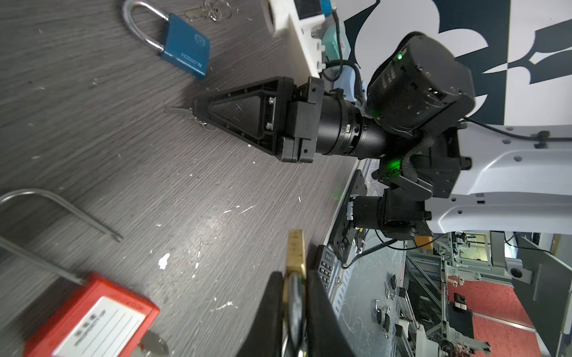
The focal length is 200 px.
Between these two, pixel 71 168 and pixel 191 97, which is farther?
pixel 191 97

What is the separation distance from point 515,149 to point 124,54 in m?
0.350

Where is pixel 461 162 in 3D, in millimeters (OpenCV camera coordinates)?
(171, -7, 204)

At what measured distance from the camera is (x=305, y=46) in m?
0.173

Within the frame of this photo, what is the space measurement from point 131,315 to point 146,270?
0.030m

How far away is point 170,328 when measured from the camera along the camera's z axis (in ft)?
0.526

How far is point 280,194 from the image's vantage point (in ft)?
0.892

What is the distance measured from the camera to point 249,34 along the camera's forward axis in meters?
0.247

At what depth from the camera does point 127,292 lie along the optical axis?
5.00 inches

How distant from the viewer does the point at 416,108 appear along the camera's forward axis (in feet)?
0.525

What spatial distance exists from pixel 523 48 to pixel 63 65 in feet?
2.216

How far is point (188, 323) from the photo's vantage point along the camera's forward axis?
0.171 meters

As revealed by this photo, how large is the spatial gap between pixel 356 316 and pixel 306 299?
0.444 m

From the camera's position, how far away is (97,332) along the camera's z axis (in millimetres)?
114

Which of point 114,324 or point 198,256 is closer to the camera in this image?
point 114,324

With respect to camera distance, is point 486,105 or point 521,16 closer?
point 521,16

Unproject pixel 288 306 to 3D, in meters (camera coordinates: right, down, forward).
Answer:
(-0.002, 0.045, 0.071)
